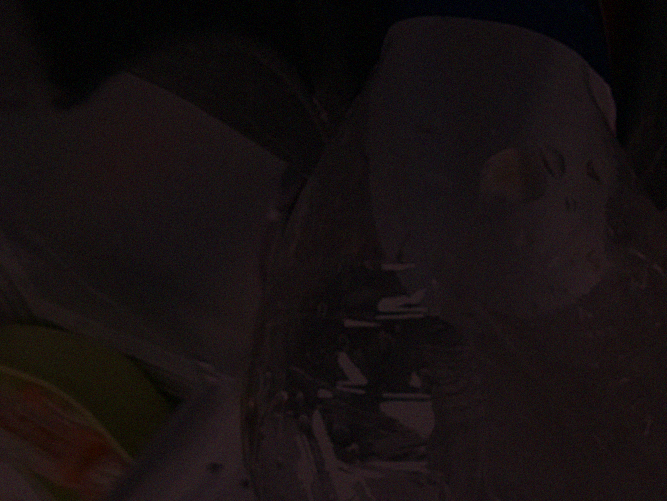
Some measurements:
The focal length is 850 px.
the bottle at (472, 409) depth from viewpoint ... 0.08 m.
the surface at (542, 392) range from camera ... 0.08 m.
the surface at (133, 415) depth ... 0.87 m.
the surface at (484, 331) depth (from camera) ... 0.08 m.
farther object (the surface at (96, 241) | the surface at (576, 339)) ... The surface at (96, 241).
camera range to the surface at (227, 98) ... 0.09 m.
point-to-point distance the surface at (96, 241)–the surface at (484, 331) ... 0.73 m.
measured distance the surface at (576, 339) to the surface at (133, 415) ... 0.83 m.
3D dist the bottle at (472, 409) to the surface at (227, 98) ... 0.04 m.
